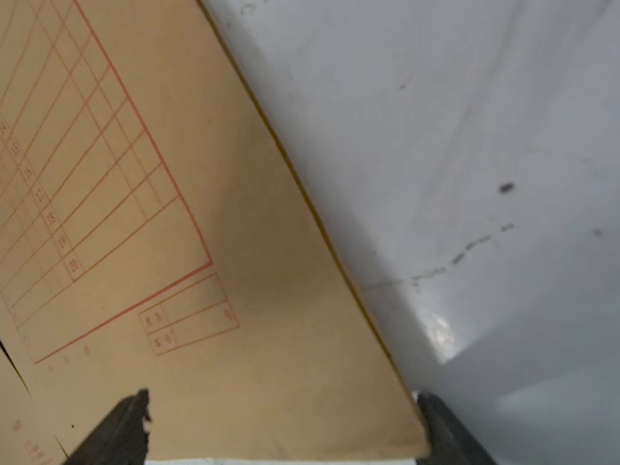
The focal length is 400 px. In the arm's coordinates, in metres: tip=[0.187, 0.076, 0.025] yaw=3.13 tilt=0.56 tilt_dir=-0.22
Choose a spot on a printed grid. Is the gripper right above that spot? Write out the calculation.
Printed grid: at (28, 111)
Spot straight below the gripper: (311, 377)
Offset right in the picture: about -0.116 m
Offset up in the picture: about 0.056 m
Picture right, in the arm's axes = (cos(yaw), sin(yaw)) = (cos(3.13), sin(3.13)) = (-1.000, 0.012)
Picture up, in the arm's axes = (-sin(yaw), cos(yaw)) = (-0.012, -1.000)
Move = offset right * picture right + offset up * picture up = -0.116 * (-1.000, 0.012) + 0.056 * (-0.012, -1.000) = (0.115, -0.057) m
New position = tip + move = (0.187, 0.076) + (0.115, -0.057) = (0.302, 0.019) m
Distance to move = sqrt(0.115^2 + (-0.057)^2) = 0.128 m
Lined up (within 0.02 m)? 0.128 >= 0.02, so no
